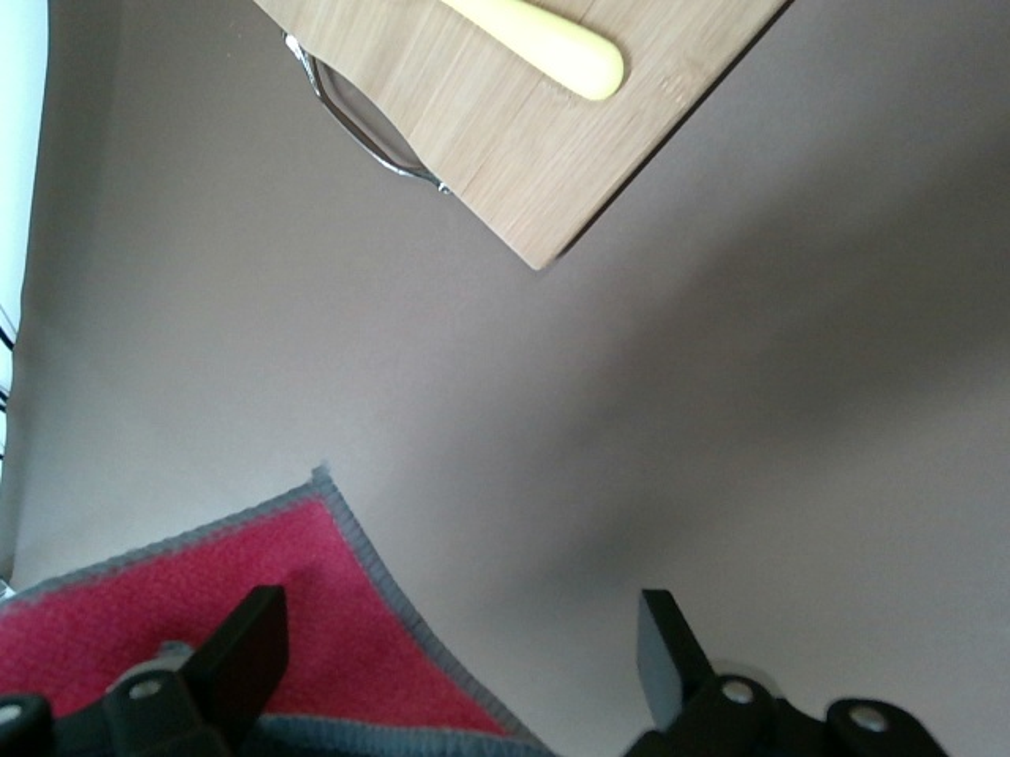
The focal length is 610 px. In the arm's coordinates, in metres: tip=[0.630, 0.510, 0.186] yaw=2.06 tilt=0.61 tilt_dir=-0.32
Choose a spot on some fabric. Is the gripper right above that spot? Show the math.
Fabric: pixel (370, 686)
Going straight down, the gripper lands at: (468, 602)
Offset right in the image: about -0.013 m
Offset up in the image: about -0.007 m
Image right, in the arm's axes = (cos(yaw), sin(yaw)) = (cos(2.06), sin(2.06)) = (-0.470, 0.883)
Image up, in the arm's axes = (-sin(yaw), cos(yaw)) = (-0.883, -0.470)
Move = offset right * image right + offset up * image up = -0.013 * (-0.470, 0.883) + (-0.007) * (-0.883, -0.470) = (0.012, -0.008) m
New position = tip + move = (0.630, 0.510) + (0.012, -0.008) = (0.642, 0.502) m
Distance to move = sqrt(0.012^2 + (-0.008)^2) = 0.014 m
Lined up (within 0.02 m)? 0.014 < 0.02, so yes
